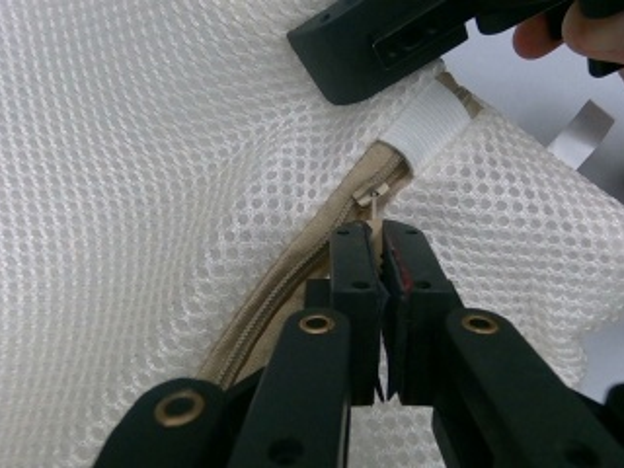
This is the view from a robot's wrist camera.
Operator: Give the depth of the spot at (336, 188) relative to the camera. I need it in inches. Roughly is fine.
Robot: roughly 5 inches
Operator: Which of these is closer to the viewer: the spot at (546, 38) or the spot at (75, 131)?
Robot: the spot at (546, 38)
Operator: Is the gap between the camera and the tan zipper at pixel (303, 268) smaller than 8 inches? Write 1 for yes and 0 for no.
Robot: 1
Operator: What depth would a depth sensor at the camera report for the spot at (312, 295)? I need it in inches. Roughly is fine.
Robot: roughly 3 inches
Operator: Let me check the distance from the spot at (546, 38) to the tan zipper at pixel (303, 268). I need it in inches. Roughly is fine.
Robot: roughly 4 inches
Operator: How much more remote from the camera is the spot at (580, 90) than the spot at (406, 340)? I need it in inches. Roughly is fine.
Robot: roughly 6 inches
